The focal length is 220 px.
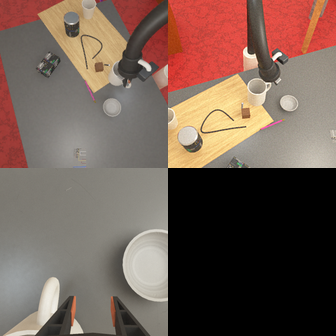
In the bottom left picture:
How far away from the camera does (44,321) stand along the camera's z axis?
0.164m

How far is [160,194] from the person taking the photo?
27.8 centimetres

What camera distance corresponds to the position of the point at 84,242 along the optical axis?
0.877 feet

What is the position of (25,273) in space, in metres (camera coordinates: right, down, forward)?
(-0.070, 0.026, 0.261)

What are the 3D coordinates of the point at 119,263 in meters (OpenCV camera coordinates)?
(0.044, 0.014, 0.266)

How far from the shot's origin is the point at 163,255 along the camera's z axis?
0.264 m

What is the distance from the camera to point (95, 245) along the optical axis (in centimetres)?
26.7

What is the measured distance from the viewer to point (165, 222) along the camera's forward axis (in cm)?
27.4

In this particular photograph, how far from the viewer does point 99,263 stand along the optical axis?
10.42 inches

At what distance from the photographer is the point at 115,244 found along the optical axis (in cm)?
26.8

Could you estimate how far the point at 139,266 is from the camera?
26.2cm

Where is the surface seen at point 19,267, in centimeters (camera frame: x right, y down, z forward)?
(-7.7, 1.9, 26.1)
